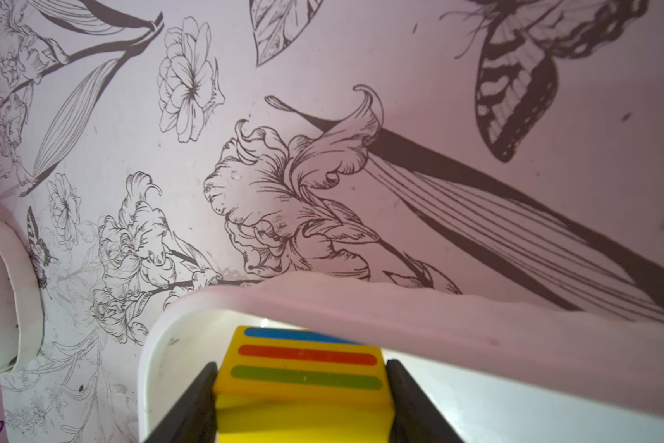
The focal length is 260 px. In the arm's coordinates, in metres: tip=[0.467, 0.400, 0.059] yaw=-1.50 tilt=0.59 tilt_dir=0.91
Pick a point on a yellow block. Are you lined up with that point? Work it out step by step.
Yellow block: pixel (298, 426)
Going straight down, the gripper lands at: (302, 377)
Gap right in the image: about 0.006 m
Gap up in the image: about -0.004 m
Image right, in the arm's axes = (cos(yaw), sin(yaw)) = (cos(-1.50), sin(-1.50)) = (0.071, -0.997)
Image up, in the arm's axes = (-sin(yaw), cos(yaw)) = (0.997, 0.071)
Move = gap right * image right + gap up * image up = 0.006 * (0.071, -0.997) + (-0.004) * (0.997, 0.071) = (-0.004, -0.006) m
Goal = tip + move = (0.467, 0.400) + (-0.004, -0.006) = (0.463, 0.394) m
Distance to move = sqrt((-0.004)^2 + (-0.006)^2) = 0.007 m
Lined up (within 0.02 m)? 0.007 < 0.02, so yes
